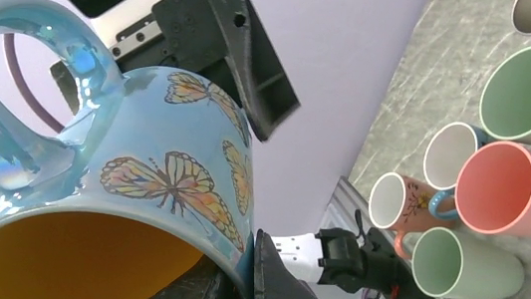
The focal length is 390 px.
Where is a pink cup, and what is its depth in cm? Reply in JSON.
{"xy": [511, 191], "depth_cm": 39.9}
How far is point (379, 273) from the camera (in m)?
0.626
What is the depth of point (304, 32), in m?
0.749
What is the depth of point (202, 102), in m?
0.159
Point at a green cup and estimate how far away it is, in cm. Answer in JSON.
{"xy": [524, 107], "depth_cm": 38.8}
